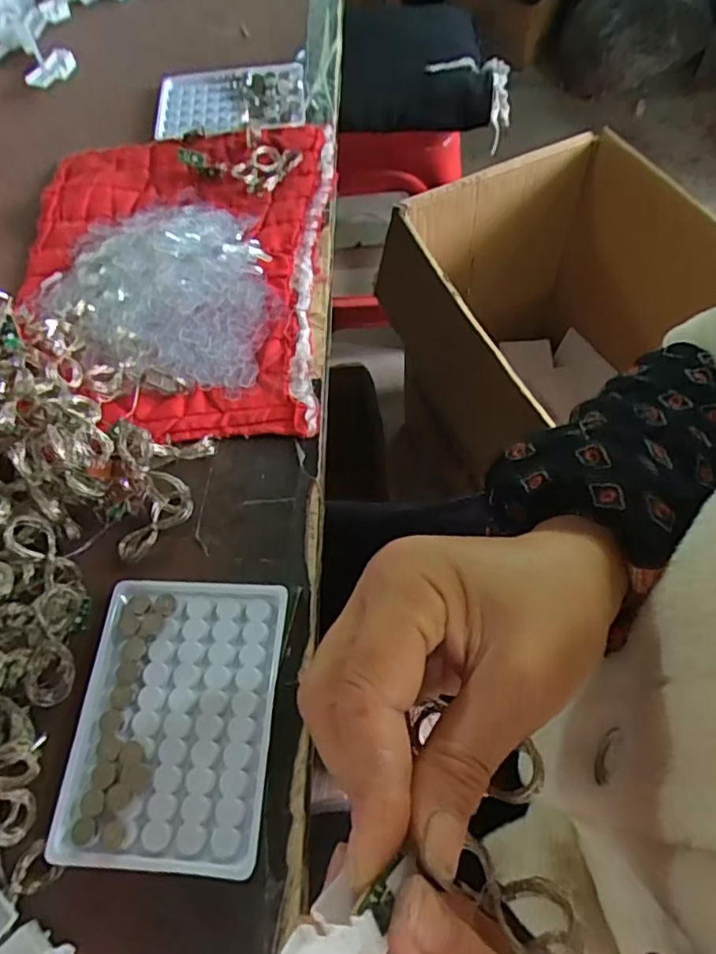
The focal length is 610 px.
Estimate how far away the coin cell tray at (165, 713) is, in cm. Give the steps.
Edges: (181, 581), (145, 872)
Real size ~ 14.4 cm
Apparent size = sqrt((181 - 145)**2 + (872 - 581)**2) = 293 px
Depth = focal length * real size / apparent size = 610 * 14.4 / 293 = 30.0 cm
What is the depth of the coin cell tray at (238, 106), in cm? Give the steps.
Edges: (156, 110), (304, 93)
Real size ~ 13.3 cm
Apparent size = sqrt((304 - 156)**2 + (110 - 93)**2) = 149 px
Depth = focal length * real size / apparent size = 610 * 13.3 / 149 = 54.4 cm
